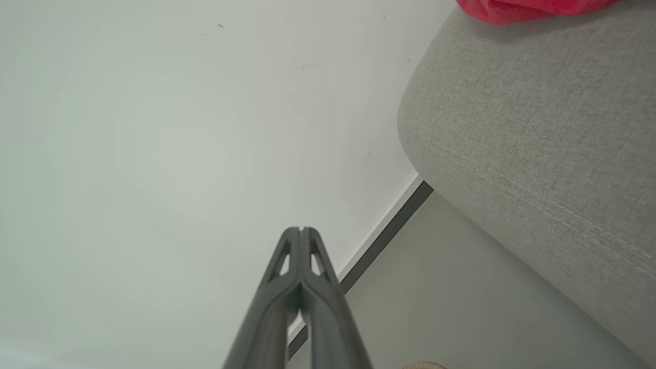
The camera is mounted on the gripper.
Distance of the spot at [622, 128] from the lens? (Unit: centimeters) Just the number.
16.9
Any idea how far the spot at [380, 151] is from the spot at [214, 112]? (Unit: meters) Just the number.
0.372
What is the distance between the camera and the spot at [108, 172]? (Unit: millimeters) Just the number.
595
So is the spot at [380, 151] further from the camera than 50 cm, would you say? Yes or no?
yes
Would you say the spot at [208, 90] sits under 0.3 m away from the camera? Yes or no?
no
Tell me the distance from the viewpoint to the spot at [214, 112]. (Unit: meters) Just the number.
0.601
